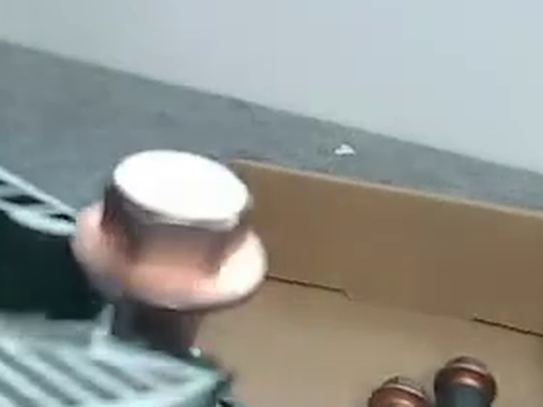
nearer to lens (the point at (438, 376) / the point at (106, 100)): The point at (438, 376)
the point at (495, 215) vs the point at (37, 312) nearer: The point at (37, 312)
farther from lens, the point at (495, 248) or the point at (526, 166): The point at (526, 166)
